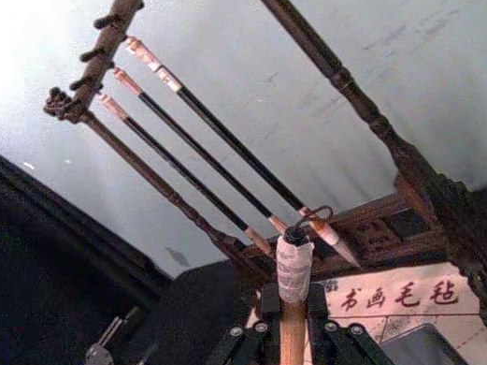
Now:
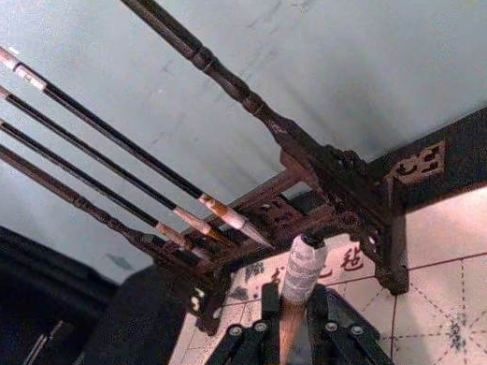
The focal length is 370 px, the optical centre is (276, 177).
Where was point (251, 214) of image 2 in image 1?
[345, 232]
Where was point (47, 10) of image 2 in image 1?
[171, 17]
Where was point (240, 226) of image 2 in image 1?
[334, 243]
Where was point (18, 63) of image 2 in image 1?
[160, 65]
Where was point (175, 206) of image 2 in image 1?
[270, 214]
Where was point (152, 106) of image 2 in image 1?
[249, 114]
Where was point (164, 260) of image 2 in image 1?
[240, 263]
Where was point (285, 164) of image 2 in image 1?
[398, 187]
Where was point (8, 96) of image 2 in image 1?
[141, 94]
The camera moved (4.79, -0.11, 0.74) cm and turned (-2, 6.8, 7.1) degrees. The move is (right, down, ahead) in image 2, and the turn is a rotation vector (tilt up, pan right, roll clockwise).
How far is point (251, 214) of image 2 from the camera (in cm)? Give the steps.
Same point in image 1: (345, 232)
Lens distortion: small
With the camera's turn undone = (345, 232) rotated by (2, -6.8, -7.1) degrees = (306, 212)
Disparity in x = 306 − 251 = 55 px
Pixels from centre = 306 − 276 = 30 px
Depth = (focal length × move right − pixels from centre × move ahead) / disparity = (370 × 4.79 − 30 × 0.74) / 55 = (1772.3 − 22.2) / 55 = 1750.1 / 55 = 31.8 cm
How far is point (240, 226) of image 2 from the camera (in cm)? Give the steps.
Same point in image 1: (334, 243)
Lens distortion: small
With the camera's turn undone = (334, 243) rotated by (2, -6.8, -7.1) degrees = (296, 224)
Disparity in x = 296 − 240 = 56 px
Pixels from centre = 296 − 276 = 20 px
Depth = (focal length × move right − pixels from centre × move ahead) / disparity = (370 × 4.79 − 20 × 0.74) / 56 = (1772.3 − 14.8) / 56 = 1757.5 / 56 = 31.4 cm
